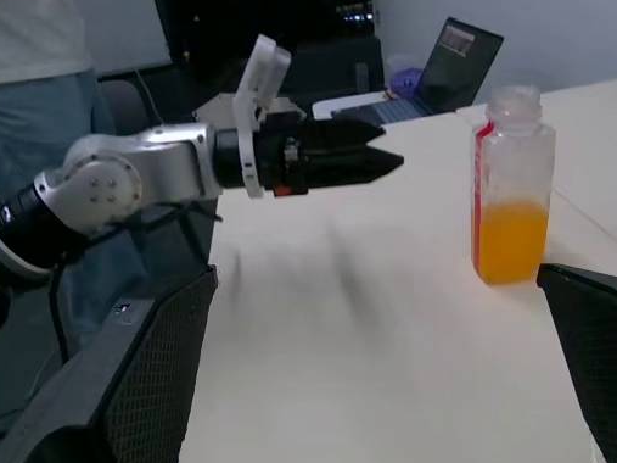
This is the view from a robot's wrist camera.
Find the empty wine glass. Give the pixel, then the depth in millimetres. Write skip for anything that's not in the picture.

skip

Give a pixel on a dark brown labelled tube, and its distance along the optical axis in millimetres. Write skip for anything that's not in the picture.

skip

The laptop at <452, 49> farther than point <223, 230> by? Measure in millimetres. Digits only. Write skip for anything that's not in the picture.

616

